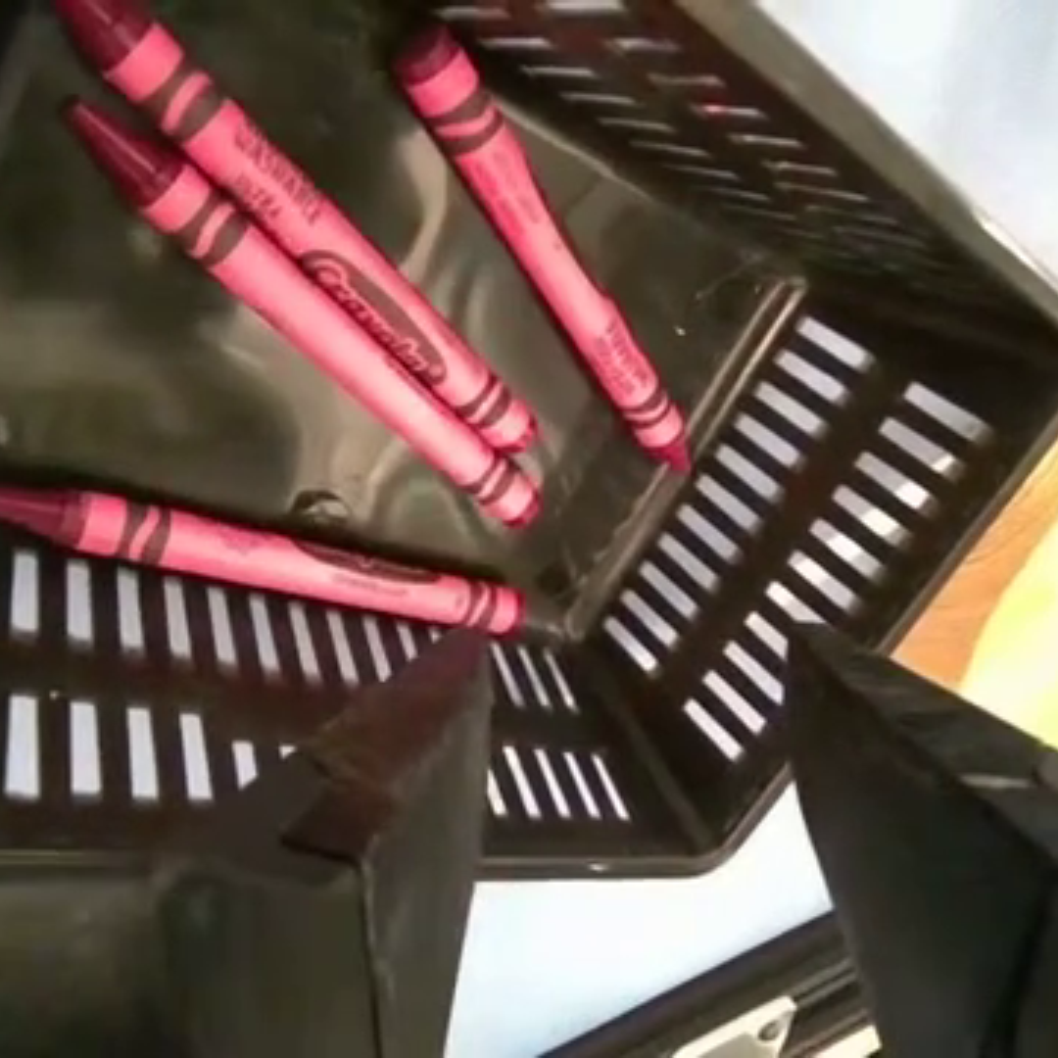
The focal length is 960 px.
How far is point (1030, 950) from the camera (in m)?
0.062
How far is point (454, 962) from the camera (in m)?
0.087
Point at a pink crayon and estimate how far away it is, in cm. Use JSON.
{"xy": [168, 189], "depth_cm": 11.6}
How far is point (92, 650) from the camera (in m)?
0.129
